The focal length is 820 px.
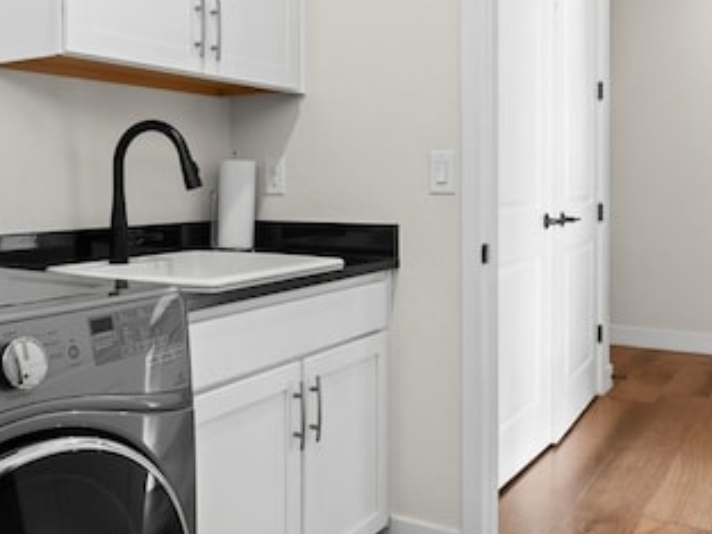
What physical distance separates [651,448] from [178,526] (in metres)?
2.51

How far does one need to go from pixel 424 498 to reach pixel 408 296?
544 mm

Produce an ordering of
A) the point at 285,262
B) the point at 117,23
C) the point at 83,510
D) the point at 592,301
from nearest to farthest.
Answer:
the point at 83,510 → the point at 117,23 → the point at 285,262 → the point at 592,301

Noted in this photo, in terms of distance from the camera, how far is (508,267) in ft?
9.11

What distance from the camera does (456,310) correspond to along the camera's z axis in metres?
2.20

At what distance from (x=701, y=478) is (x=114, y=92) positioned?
2.34 metres

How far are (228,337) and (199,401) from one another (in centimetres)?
14

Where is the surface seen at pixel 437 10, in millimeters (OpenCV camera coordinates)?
(219, -688, 2144)

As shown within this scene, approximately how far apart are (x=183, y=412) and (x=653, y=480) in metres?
2.22

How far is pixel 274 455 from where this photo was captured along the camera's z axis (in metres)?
1.84

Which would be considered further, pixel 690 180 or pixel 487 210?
pixel 690 180

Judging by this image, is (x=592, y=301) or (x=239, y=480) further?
(x=592, y=301)

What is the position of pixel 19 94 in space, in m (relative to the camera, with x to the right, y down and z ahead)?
(-0.76, -0.39, 1.81)

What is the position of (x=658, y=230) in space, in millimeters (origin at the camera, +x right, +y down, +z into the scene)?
(1808, -226, 4929)

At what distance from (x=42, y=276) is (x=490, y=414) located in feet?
4.21

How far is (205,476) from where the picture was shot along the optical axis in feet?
5.39

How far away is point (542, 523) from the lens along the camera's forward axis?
2.59m

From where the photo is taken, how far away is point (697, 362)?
466cm

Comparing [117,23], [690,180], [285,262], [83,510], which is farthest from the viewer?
[690,180]

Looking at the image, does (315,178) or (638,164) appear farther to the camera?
(638,164)

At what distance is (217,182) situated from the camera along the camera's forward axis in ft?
8.01

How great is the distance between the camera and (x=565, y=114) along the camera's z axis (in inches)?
133

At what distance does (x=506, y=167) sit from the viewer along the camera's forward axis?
2.69 m
